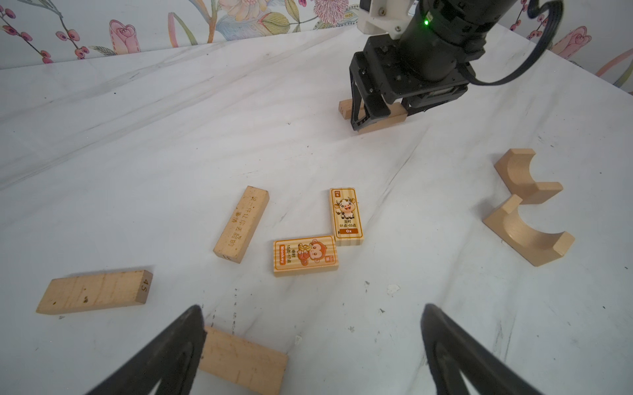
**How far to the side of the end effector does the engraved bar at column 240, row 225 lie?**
left: 2.8 in

